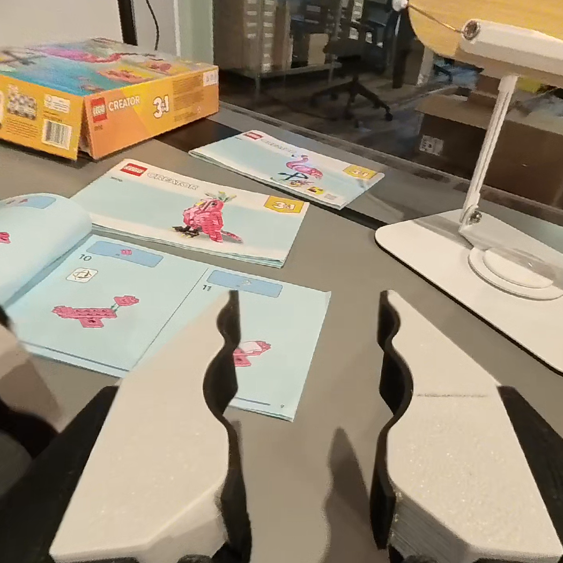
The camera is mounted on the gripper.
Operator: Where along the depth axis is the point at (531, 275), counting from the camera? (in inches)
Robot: around 14.0 inches
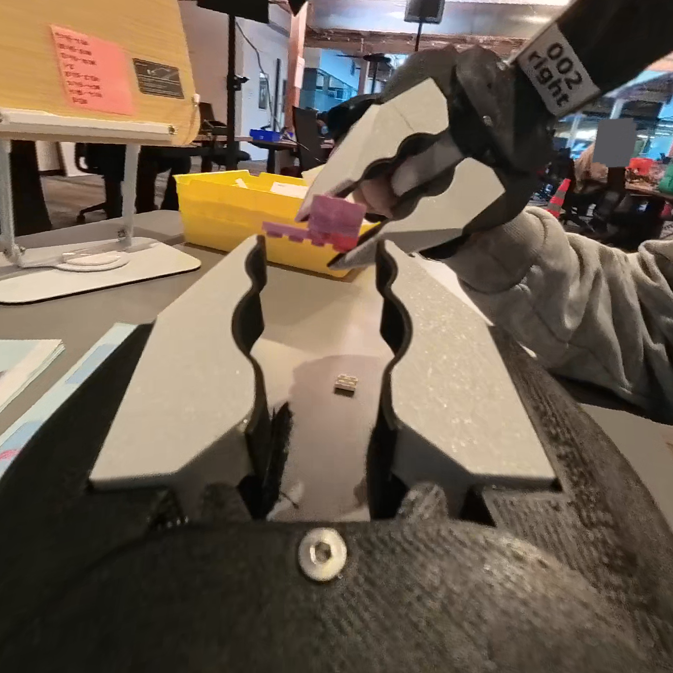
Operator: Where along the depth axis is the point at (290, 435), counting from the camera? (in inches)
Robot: around 10.6 inches
